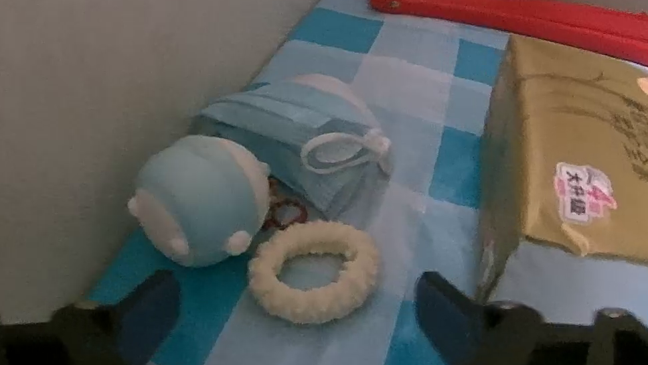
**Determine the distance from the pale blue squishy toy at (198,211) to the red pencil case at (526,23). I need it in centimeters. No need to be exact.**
32

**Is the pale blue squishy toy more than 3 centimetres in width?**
yes

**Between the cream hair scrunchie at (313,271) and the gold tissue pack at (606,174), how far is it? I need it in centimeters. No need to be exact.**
11

